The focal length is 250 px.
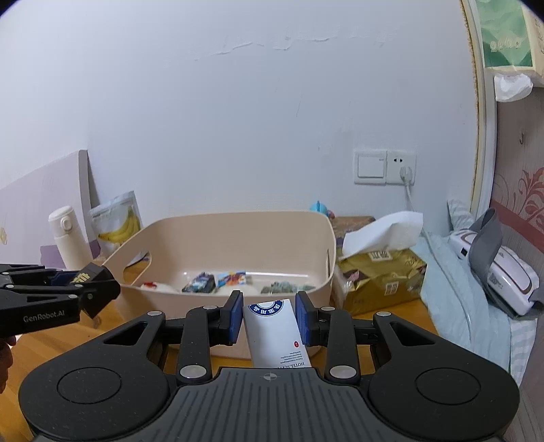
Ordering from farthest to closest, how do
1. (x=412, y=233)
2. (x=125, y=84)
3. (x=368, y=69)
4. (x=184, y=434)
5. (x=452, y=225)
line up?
(x=452, y=225) > (x=125, y=84) > (x=368, y=69) > (x=412, y=233) > (x=184, y=434)

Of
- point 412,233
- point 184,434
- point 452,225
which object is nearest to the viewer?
point 184,434

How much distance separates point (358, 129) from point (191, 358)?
0.611m

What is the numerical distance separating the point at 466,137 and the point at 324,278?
58.8 centimetres

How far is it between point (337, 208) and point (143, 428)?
64.7 cm

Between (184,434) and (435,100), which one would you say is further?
(435,100)

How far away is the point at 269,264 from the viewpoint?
420 mm

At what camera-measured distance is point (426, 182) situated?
577 mm

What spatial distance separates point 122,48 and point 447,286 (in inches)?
37.01

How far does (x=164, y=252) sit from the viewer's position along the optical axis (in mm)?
424

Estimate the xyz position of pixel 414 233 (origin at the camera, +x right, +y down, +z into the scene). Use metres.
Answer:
(0.203, -0.008, 0.317)

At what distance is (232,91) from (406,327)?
0.605 m

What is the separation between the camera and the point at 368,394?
0.049m

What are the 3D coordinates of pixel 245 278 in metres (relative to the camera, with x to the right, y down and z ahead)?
(-0.038, 0.062, 0.396)

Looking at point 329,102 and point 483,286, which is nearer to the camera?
point 483,286

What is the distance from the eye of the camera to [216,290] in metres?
0.373

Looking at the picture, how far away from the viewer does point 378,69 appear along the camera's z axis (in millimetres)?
465

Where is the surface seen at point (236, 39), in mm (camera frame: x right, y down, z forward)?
(-80, -474, 462)

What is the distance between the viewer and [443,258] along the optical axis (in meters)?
0.383

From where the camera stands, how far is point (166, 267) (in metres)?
0.428

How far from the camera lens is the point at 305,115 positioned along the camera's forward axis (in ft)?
1.774

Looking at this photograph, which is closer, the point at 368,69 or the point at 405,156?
the point at 368,69

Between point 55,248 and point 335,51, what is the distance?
105.0 cm
